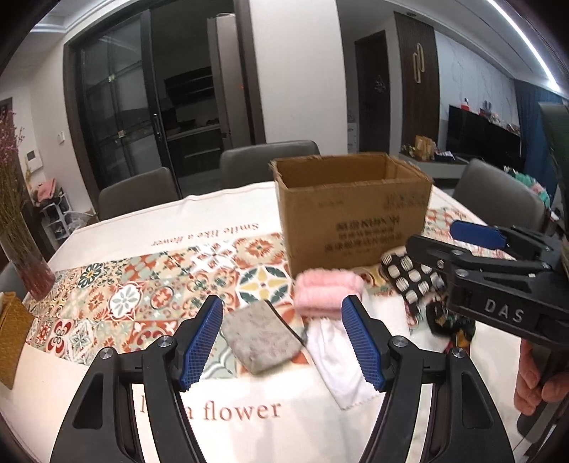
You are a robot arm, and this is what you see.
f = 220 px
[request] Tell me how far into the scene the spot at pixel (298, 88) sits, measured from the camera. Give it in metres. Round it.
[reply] I'd say 1.18 m.
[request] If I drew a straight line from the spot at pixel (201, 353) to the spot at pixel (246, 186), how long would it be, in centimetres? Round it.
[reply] roughly 72 cm
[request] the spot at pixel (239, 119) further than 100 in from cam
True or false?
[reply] false
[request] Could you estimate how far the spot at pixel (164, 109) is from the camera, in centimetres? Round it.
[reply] Maybe 273 cm.
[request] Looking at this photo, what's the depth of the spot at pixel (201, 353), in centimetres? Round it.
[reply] 8 cm, roughly.
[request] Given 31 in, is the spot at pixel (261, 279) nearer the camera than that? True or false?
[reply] true
